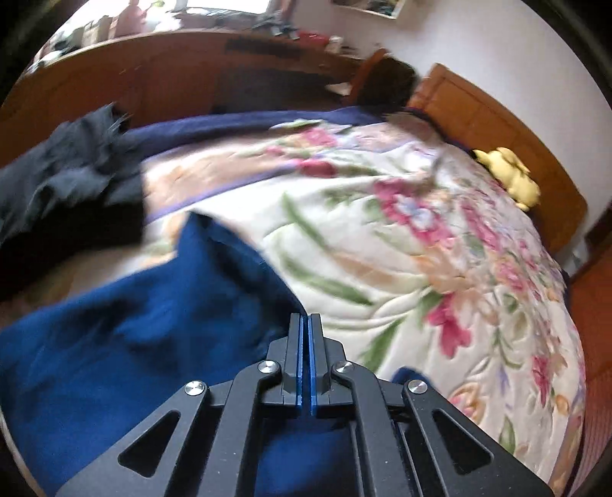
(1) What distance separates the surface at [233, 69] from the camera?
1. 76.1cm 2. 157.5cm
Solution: 1
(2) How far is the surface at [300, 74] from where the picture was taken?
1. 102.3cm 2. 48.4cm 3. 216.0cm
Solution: 1
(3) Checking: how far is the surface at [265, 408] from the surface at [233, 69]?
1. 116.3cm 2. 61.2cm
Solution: 1
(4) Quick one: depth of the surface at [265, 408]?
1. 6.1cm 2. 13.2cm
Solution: 1
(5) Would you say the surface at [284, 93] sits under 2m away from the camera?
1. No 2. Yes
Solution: 2
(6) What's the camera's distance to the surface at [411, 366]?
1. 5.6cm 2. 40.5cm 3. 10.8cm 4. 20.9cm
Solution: 4
